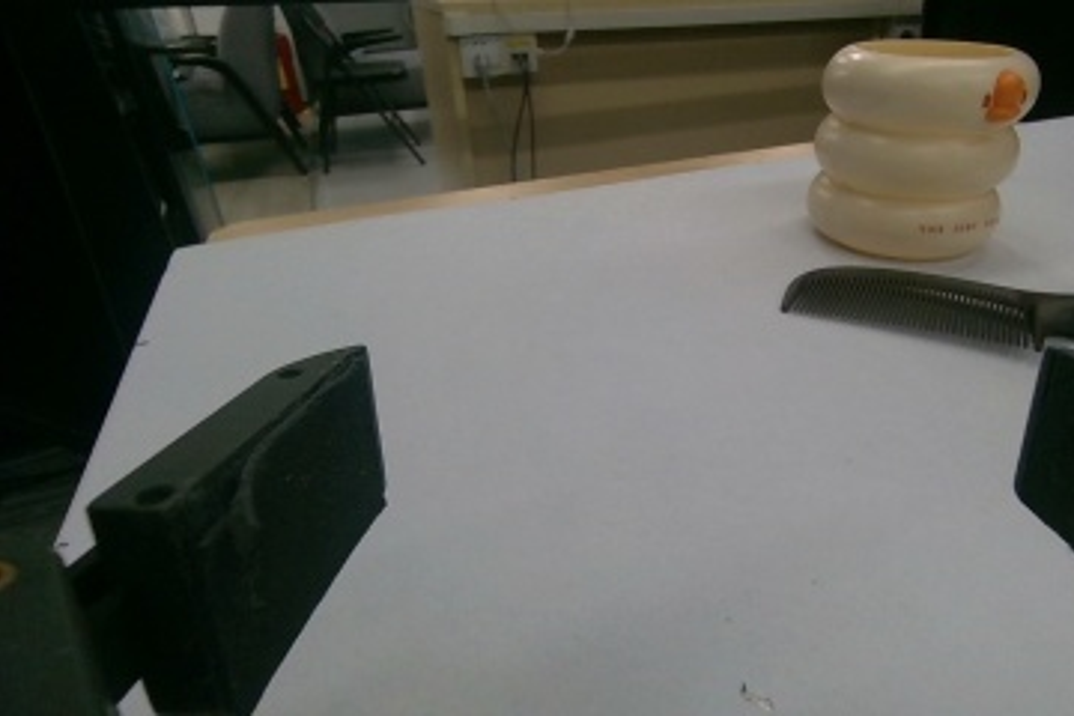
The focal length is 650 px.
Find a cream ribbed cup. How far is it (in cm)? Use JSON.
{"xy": [926, 144], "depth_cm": 31.1}
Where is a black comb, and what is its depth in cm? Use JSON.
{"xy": [1015, 314], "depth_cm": 27.4}
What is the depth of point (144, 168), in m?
1.185
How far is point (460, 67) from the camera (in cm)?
146.5
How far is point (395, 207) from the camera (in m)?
0.490
